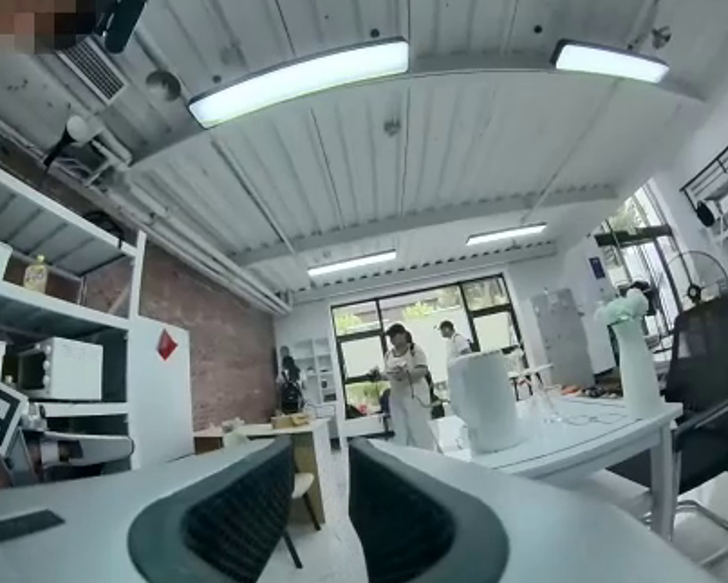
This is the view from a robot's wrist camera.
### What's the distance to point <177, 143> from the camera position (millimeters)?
1526 millimeters

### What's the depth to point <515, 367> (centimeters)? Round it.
446 centimeters

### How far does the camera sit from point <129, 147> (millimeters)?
1547 millimeters

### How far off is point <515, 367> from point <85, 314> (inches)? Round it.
216 inches

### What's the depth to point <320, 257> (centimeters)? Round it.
411 centimeters

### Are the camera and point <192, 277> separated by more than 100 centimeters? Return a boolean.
true

